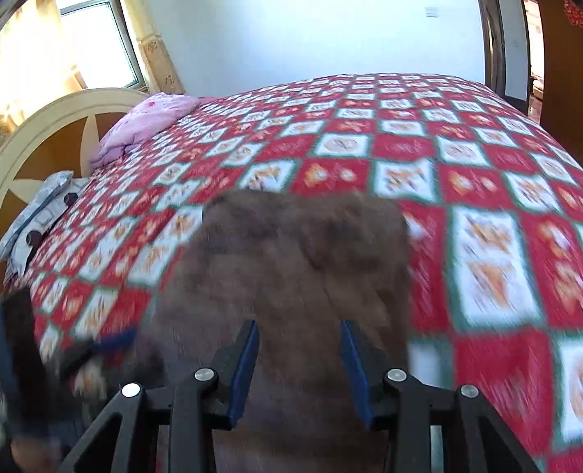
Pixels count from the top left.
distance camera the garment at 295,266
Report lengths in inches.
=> 7.7 inches.
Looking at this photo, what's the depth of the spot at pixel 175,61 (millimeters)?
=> Roughly 1567 millimeters.
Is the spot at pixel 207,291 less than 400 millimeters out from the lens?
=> Yes
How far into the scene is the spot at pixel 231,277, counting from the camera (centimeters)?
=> I'd estimate 19.5 centimeters.
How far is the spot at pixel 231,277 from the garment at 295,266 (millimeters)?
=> Approximately 52 millimeters.
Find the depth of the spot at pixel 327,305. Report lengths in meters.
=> The depth is 0.165 meters.
